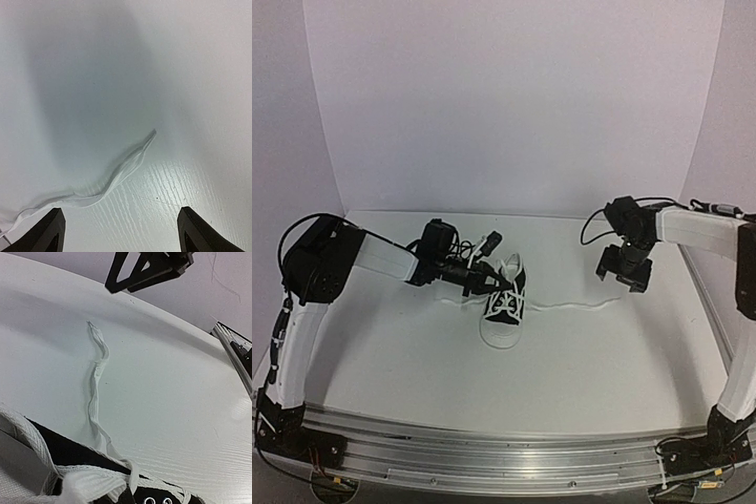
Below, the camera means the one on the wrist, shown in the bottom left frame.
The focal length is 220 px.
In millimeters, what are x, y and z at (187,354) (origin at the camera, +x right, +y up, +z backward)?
(121, 47, -416)

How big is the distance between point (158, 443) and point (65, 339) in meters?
0.180

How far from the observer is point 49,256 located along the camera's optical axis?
508 millimetres

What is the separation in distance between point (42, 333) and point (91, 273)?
14.03 inches

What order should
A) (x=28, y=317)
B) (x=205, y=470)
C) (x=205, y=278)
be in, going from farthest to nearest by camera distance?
(x=205, y=278) > (x=28, y=317) > (x=205, y=470)

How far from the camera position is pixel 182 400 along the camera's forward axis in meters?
0.298

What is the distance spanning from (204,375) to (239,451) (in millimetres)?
160

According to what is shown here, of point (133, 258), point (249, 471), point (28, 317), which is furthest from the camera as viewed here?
point (133, 258)

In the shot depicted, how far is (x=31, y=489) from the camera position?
10.6 cm

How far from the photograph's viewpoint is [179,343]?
1.433ft

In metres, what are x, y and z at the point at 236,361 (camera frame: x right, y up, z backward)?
(0.287, 0.043, -0.512)

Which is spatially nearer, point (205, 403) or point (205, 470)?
point (205, 470)

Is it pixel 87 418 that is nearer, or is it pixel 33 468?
pixel 33 468

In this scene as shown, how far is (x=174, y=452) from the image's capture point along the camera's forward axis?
0.222 metres

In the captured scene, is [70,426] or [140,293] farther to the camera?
[140,293]

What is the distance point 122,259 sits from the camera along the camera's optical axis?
0.711 feet

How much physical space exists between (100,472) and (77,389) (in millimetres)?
139

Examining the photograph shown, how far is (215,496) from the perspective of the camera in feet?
0.652

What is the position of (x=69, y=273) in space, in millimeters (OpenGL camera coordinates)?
(-139, 260, -487)

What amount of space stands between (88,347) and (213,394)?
220mm

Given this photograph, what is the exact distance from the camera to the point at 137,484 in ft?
0.377

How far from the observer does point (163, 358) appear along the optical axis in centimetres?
36.1
